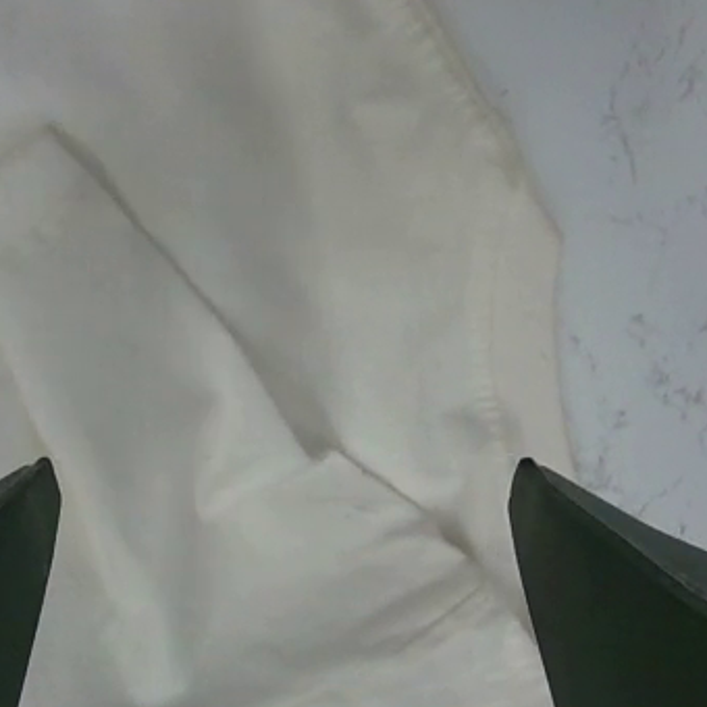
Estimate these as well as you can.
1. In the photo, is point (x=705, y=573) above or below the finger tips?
Below
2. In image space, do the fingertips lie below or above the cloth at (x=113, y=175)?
Below
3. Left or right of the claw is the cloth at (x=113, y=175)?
Left
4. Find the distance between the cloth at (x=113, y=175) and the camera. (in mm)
226 mm
